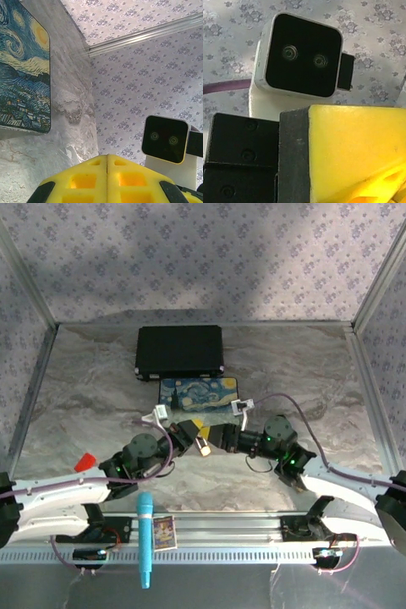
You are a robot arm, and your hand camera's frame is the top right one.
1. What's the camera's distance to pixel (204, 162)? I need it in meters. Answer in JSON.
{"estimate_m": 0.139}
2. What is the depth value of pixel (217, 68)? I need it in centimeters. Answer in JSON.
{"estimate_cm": 69.0}
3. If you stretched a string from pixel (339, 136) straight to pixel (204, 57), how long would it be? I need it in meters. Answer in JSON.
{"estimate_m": 0.637}
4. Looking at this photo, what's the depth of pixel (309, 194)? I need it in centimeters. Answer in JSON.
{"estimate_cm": 9.2}
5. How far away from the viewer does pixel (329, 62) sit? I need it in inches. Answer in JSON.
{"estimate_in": 6.9}
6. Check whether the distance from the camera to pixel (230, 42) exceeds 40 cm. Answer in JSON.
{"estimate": true}
